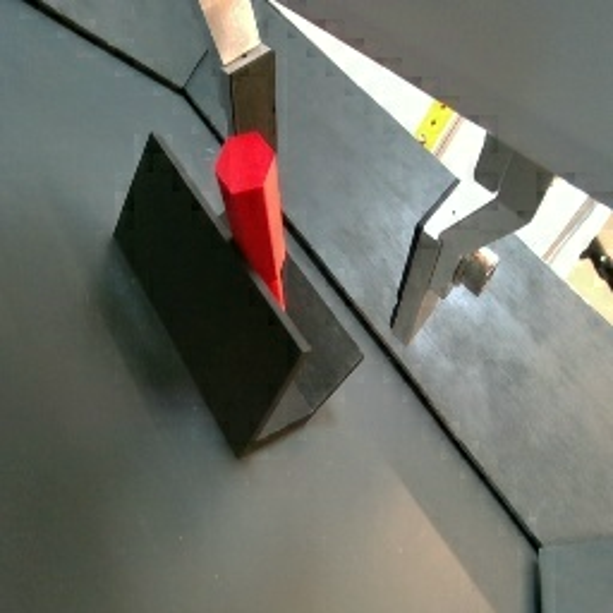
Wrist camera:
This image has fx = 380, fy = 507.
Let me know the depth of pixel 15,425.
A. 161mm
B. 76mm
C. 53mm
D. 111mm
D.
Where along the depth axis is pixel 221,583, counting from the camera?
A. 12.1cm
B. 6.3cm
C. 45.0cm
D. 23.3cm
A.
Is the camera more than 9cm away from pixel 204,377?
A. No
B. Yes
B.
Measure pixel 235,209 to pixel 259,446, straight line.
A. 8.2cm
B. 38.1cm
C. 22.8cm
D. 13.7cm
A.
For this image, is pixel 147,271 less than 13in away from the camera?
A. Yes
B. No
A.
